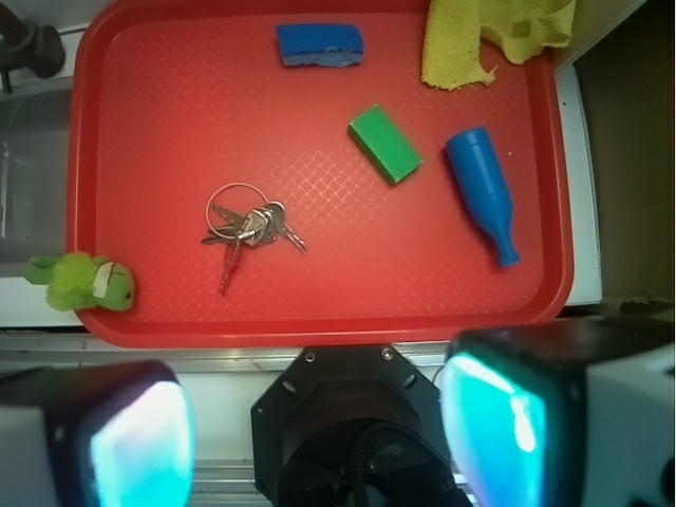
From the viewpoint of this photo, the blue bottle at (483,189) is 285 mm away.
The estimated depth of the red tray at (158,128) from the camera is 310 mm.
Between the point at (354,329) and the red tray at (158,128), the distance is 250 mm.
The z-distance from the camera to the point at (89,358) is 307 mm.
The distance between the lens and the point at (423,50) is 317 mm.
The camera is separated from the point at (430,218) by 309 mm.
